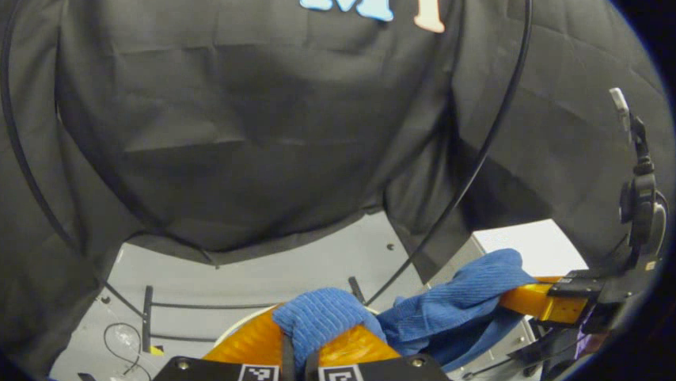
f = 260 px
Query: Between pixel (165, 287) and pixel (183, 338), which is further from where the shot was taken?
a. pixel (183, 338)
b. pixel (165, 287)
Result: b. pixel (165, 287)
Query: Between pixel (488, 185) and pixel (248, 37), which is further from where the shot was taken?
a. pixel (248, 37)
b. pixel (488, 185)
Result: b. pixel (488, 185)
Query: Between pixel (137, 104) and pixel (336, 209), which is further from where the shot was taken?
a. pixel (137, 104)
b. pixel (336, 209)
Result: b. pixel (336, 209)
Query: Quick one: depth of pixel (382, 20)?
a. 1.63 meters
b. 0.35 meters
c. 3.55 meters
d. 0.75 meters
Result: d. 0.75 meters
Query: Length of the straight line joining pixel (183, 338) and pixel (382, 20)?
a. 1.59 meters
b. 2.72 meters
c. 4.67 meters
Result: a. 1.59 meters
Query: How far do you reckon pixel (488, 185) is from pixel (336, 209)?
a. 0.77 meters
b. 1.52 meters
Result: a. 0.77 meters
